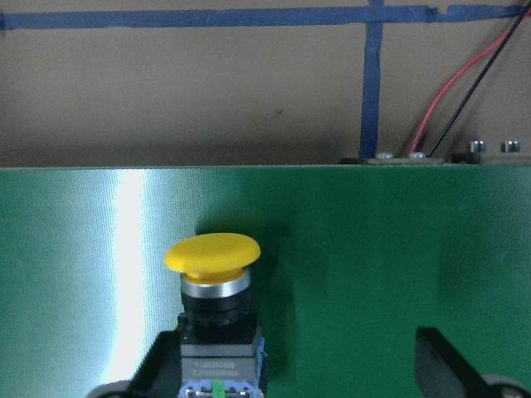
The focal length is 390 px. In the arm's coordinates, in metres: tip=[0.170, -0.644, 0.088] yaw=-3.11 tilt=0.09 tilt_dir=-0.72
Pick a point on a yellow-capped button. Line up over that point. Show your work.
Yellow-capped button: pixel (209, 257)
Where the gripper would land: (295, 320)
Offset right in the picture ≈ -0.033 m
Offset up in the picture ≈ 0.035 m
Picture right, in the arm's axes = (cos(yaw), sin(yaw)) = (cos(-3.11), sin(-3.11)) = (-1.000, -0.032)
Picture up, in the arm's axes = (-sin(yaw), cos(yaw)) = (0.032, -1.000)
Move = offset right · picture right + offset up · picture up = -0.033 · (-1.000, -0.032) + 0.035 · (0.032, -1.000) = (0.034, -0.034) m
Target = tip + move = (0.170, -0.644) + (0.034, -0.034) = (0.204, -0.678) m
Distance to move = √(0.034² + (-0.034)²) = 0.048 m
Already lined up (within 0.02 m)? 0.048 ≥ 0.02, so no
